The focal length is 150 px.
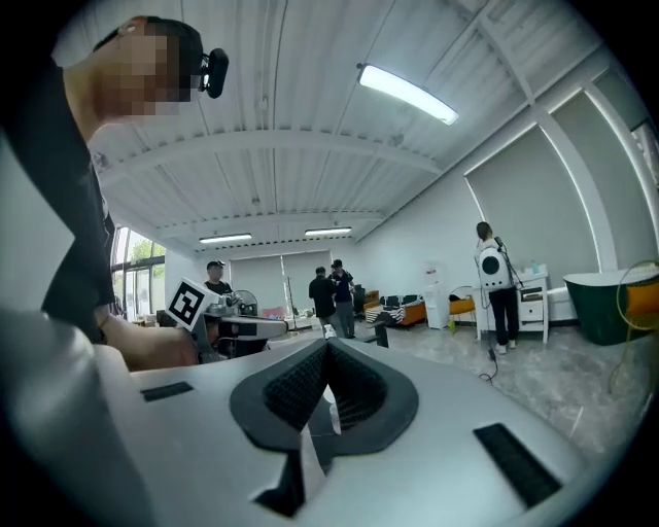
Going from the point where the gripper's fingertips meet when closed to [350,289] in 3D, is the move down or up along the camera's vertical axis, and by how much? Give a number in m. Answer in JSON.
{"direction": "down", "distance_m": 0.502}

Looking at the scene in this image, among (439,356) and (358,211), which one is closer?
(439,356)

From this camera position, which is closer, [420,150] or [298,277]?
[420,150]

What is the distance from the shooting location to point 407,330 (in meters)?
2.889

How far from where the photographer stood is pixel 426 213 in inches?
112.81

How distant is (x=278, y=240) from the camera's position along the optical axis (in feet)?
15.378

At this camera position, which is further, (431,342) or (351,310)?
(351,310)

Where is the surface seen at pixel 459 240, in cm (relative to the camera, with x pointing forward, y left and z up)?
(228.6, -237.7, 39.8)

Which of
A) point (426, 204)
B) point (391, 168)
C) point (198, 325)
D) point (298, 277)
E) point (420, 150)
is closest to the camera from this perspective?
point (198, 325)

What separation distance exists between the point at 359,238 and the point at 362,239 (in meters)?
0.161

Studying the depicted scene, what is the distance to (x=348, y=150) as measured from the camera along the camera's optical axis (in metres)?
1.655

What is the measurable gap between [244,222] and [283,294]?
98.88 inches

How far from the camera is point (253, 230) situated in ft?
12.033

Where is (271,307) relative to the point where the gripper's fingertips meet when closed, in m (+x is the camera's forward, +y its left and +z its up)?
(4.499, 1.742, -1.347)

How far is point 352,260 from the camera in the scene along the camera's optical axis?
5.266m

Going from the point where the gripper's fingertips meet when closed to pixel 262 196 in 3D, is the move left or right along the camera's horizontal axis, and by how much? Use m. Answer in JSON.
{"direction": "left", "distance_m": 1.164}

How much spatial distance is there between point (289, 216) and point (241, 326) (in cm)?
336.2

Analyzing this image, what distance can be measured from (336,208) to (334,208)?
0.165ft

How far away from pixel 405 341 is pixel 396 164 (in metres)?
3.061

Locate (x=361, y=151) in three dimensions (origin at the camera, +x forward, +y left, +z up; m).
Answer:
(1.698, -0.436, 1.398)

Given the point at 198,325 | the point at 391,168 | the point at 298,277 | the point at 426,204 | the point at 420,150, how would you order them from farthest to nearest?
the point at 298,277 → the point at 426,204 → the point at 391,168 → the point at 420,150 → the point at 198,325

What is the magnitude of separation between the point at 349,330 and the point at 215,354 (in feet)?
10.585

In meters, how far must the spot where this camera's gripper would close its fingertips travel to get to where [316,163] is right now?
2.463

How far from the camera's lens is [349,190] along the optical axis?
9.407 ft

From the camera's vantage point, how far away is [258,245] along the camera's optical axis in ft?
15.362

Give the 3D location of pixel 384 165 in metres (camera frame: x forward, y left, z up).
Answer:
(2.234, -0.942, 1.604)

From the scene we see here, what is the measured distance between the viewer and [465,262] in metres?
2.210
